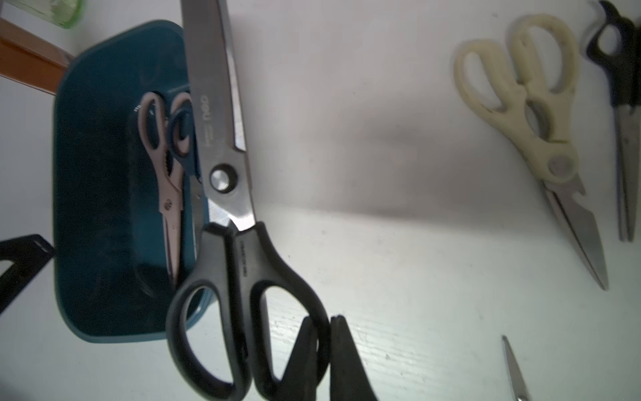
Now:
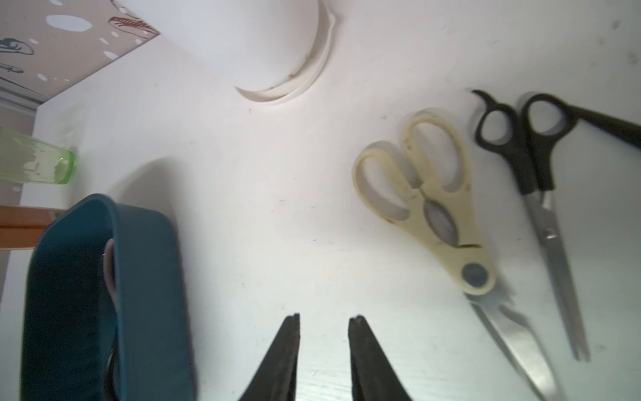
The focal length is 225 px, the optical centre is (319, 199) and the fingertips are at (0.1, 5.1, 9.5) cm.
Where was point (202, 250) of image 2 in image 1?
[265, 124]
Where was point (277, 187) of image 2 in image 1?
[363, 72]
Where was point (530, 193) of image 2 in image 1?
[623, 105]
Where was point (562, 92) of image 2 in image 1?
out of view
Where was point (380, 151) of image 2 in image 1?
[490, 45]
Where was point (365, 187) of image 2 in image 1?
[464, 79]
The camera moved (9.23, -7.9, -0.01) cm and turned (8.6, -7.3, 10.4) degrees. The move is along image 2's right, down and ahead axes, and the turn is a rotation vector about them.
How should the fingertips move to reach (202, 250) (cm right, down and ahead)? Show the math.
Match in image 1: (265, 124)
Lens distortion: small
Without the rotation = (265, 124) rotated by (-8.6, 7.3, -10.4) degrees = (287, 169)
Disparity in x = 287 - 202 = 85 px
Pixels from centre = 287 - 319 = -32 px
Depth = (focal length × move right - pixels from centre × move ahead) / disparity = (225 × 9.23 - (-32) × (-0.01)) / 85 = (2076.75 - 0.32) / 85 = 2076.43 / 85 = 24.4 cm
Right of the camera ≈ -12.7 cm
Down from the camera ≈ 5.2 cm
Offset = (right, down, depth) - fingertips = (-12.7, 5.2, 24.4) - (0.1, 5.1, 9.5) = (-12.8, 0.1, 14.9) cm
Between the fingers? no
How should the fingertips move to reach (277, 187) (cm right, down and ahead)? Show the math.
Match in image 1: (363, 72)
Lens distortion: small
Without the rotation = (363, 72) rotated by (-8.6, 7.3, -10.4) degrees = (369, 103)
Disparity in x = 369 - 277 = 92 px
Pixels from centre = 369 - 319 = 50 px
Depth = (focal length × move right - pixels from centre × move ahead) / disparity = (225 × 9.23 - 50 × (-0.01)) / 92 = (2076.75 - (-0.5)) / 92 = 2077.25 / 92 = 22.6 cm
Right of the camera = (x - centre x) × depth / focal length = (277 - 319) × 22.6 / 225 = -4.2 cm
Down from the camera = (y - centre y) × depth / focal length = (187 - 199) × 22.6 / 225 = -1.2 cm
Offset = (right, down, depth) - fingertips = (-4.2, -1.2, 22.6) - (0.1, 5.1, 9.5) = (-4.3, -6.3, 13.1) cm
Between the fingers? no
